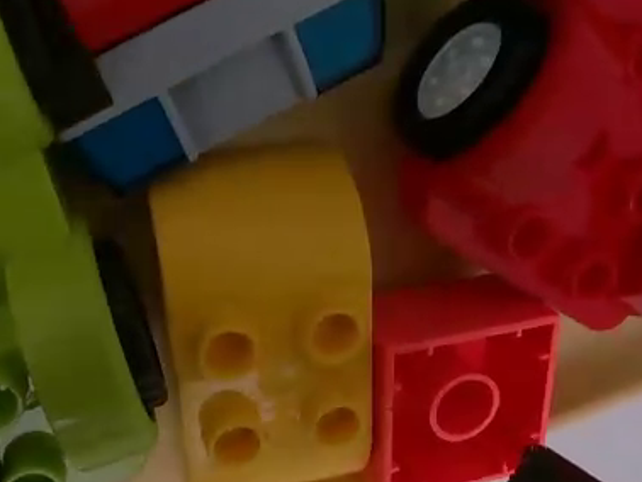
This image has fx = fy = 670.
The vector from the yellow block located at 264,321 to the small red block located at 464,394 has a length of 4.2 centimetres.
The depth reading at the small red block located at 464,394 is 12.0 centimetres.
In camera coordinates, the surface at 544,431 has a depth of 12.5 centimetres.
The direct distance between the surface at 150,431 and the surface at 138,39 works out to 5.3 centimetres.
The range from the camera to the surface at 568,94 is 9.7 centimetres.
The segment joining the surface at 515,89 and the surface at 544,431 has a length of 6.4 centimetres.
